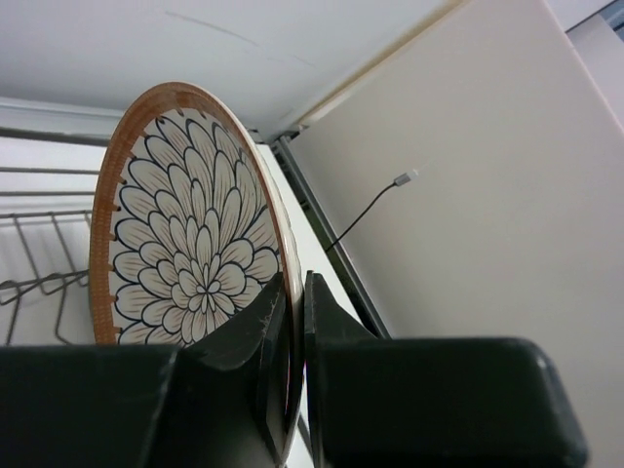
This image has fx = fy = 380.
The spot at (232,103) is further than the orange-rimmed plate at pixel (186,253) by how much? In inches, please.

Around 19.1 inches deeper.

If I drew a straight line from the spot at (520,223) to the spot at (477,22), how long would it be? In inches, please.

About 16.3 inches.

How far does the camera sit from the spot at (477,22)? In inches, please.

It's roughly 29.8 inches from the lens.

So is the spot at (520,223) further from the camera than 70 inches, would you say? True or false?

False

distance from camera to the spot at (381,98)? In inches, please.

Maybe 34.4 inches.

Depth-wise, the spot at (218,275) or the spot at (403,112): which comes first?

The spot at (218,275), I think.

